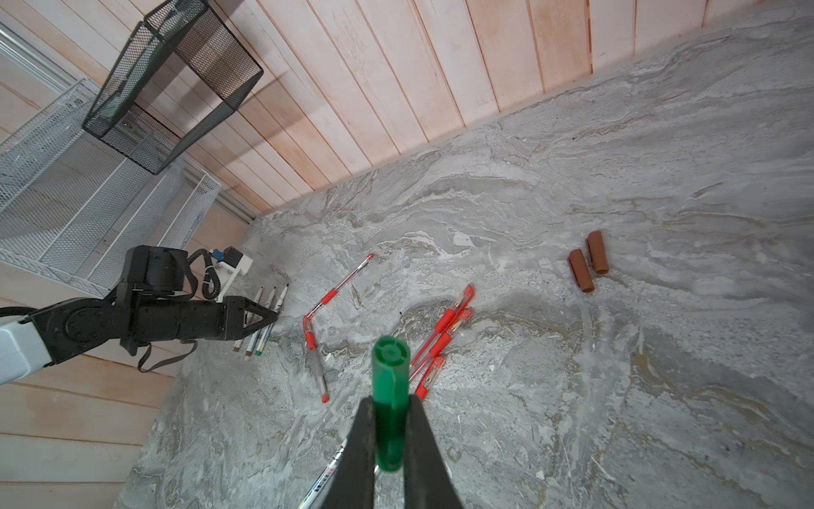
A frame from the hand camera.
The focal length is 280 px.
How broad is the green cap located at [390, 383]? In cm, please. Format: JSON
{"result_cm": 1.0}

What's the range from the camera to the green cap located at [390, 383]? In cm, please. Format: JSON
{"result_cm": 8.1}

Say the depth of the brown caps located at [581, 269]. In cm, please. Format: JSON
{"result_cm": 28.0}

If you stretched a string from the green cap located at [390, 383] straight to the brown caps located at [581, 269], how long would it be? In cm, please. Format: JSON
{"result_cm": 27.7}

